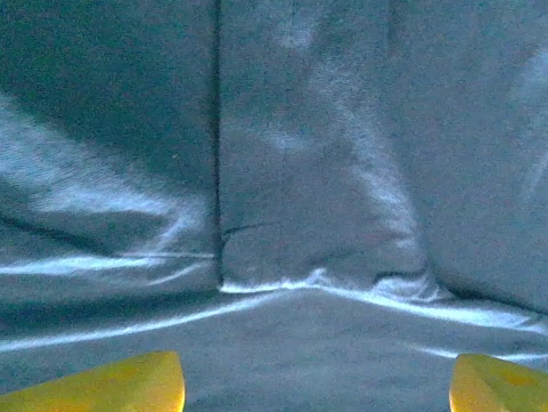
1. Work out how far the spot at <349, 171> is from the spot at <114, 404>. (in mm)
That's roughly 111 mm.
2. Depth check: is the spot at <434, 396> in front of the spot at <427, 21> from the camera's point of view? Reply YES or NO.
NO.
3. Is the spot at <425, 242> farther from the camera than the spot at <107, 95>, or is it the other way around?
The spot at <425, 242> sits farther back.
